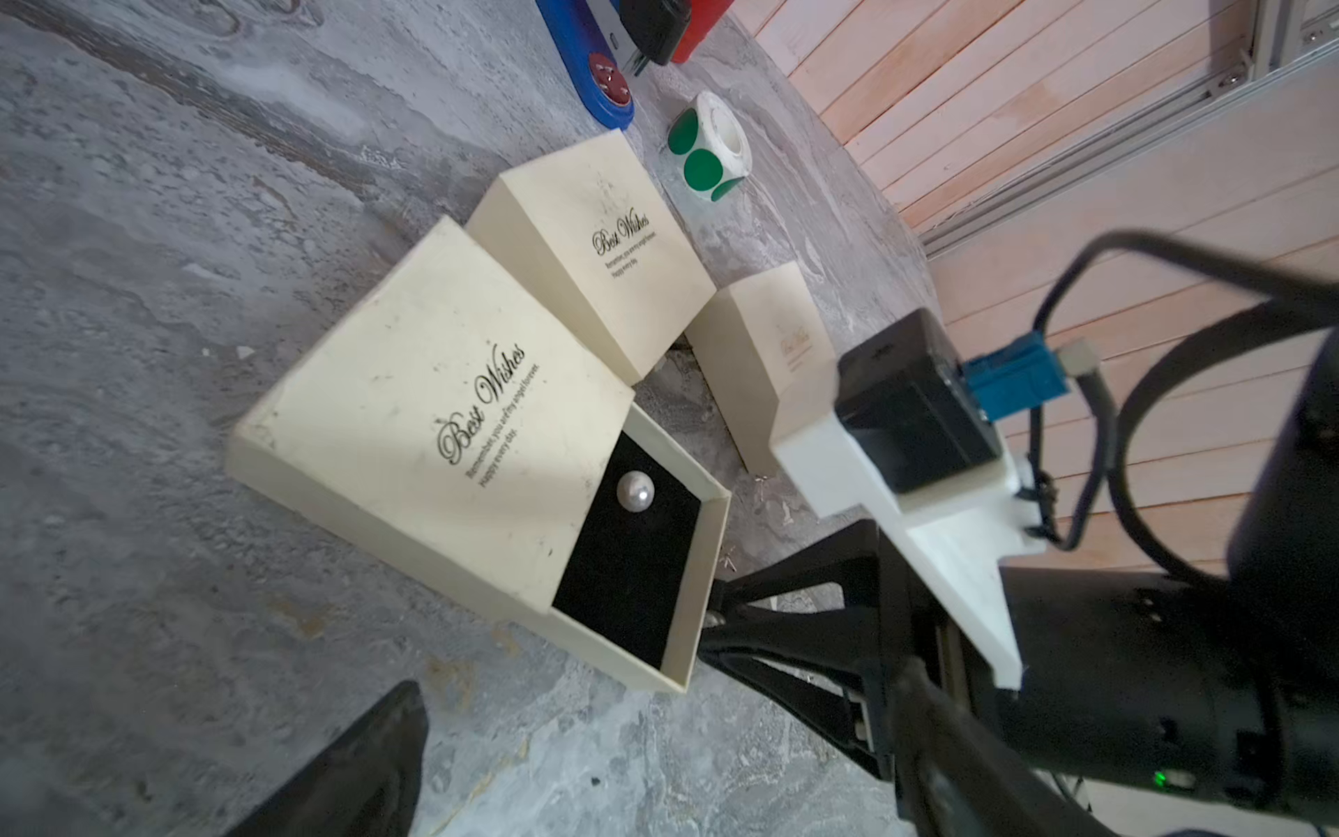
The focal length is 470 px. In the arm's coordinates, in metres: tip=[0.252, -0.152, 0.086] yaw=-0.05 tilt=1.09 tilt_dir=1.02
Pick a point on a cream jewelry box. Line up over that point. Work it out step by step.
Cream jewelry box: pixel (448, 434)
Where the gripper would land: (498, 680)
Offset right in the image ≈ -0.039 m
Offset up in the image ≈ 0.054 m
Image right, in the arm's axes = (cos(yaw), sin(yaw)) = (cos(-0.05), sin(-0.05)) = (0.999, -0.050)
Image up, in the arm's axes = (-sin(yaw), cos(yaw)) = (0.050, 0.999)
Move = offset right · image right + offset up · image up = -0.039 · (0.999, -0.050) + 0.054 · (0.050, 0.999) = (-0.036, 0.056) m
New position = tip + move = (0.252, -0.152) + (-0.036, 0.056) = (0.216, -0.096) m
Distance to move = √((-0.036)² + 0.056²) = 0.067 m
Lined up to begin with (within 0.02 m)? 0.067 ≥ 0.02, so no
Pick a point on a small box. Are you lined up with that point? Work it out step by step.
Small box: pixel (574, 222)
Where the gripper would land: (498, 680)
Offset right in the image ≈ -0.010 m (as if seen from straight overhead; perspective puts the point's pixel right of the landing spot)
Offset up in the image ≈ 0.140 m
Image right, in the arm's axes = (cos(yaw), sin(yaw)) = (cos(-0.05), sin(-0.05)) = (0.999, -0.050)
Image up, in the arm's axes = (-sin(yaw), cos(yaw)) = (0.050, 0.999)
Move = offset right · image right + offset up · image up = -0.010 · (0.999, -0.050) + 0.140 · (0.050, 0.999) = (-0.003, 0.140) m
New position = tip + move = (0.252, -0.152) + (-0.003, 0.140) = (0.249, -0.012) m
Distance to move = √((-0.003)² + 0.140²) = 0.140 m
Lined up (within 0.02 m)? 0.140 ≥ 0.02, so no
